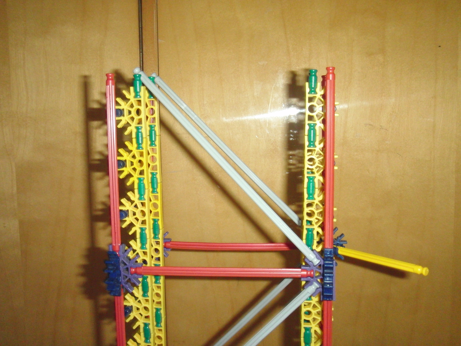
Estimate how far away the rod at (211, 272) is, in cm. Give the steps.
Edge pixels: (130, 271), (312, 273)
Real size ≈ 12.7 cm
Apparent size = sqrt((312 - 130)^2 + (273 - 271)^2) = 182 px
Focal length ≈ 510 px
Depth = focal length * real size / apparent size = 510 * 12.7 / 182 = 35.6 cm
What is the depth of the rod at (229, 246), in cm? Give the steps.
Edge pixels: (164, 245), (295, 247)
Real size ≈ 11.1 cm
Apparent size = sqrt((295 - 164)^2 + (247 - 245)^2) = 131 px
Depth = focal length * real size / apparent size = 510 * 11.1 / 131 = 43.2 cm
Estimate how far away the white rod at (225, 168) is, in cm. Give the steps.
Edge pixels: (135, 68), (318, 264)
Real size ≈ 19.1 cm
Apparent size = sqrt((318 - 135)^2 + (264 - 68)^2) = 268 px
Depth = focal length * real size / apparent size = 510 * 19.1 / 268 = 36.3 cm
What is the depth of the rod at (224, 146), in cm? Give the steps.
Edge pixels: (151, 74), (301, 223)
Real size ≈ 16.9 cm
Apparent size = sqrt((301 - 151)^2 + (223 - 74)^2) = 211 px
Depth = focal length * real size / apparent size = 510 * 16.9 / 211 = 40.8 cm
